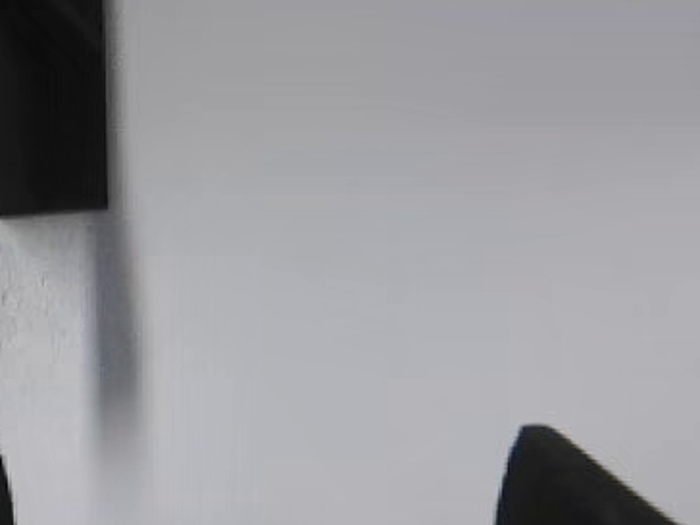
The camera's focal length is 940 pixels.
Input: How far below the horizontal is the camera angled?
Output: 70°
